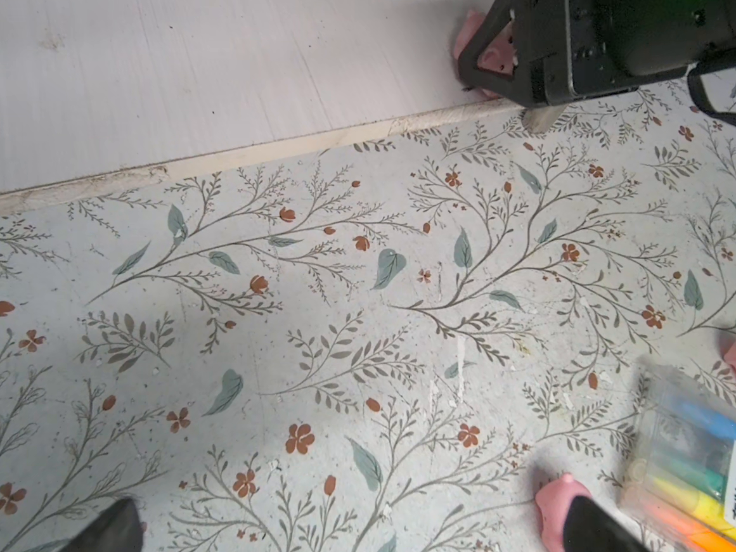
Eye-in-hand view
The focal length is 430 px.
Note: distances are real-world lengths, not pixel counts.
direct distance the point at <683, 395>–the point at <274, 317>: 276 millimetres.
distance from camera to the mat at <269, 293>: 275 millimetres.
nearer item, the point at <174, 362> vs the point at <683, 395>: The point at <174, 362>.
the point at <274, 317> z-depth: 269 millimetres.
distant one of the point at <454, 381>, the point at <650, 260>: The point at <650, 260>.
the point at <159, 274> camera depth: 263 millimetres.
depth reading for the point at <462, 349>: 290 millimetres.
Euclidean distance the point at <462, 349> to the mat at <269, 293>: 133 millimetres.
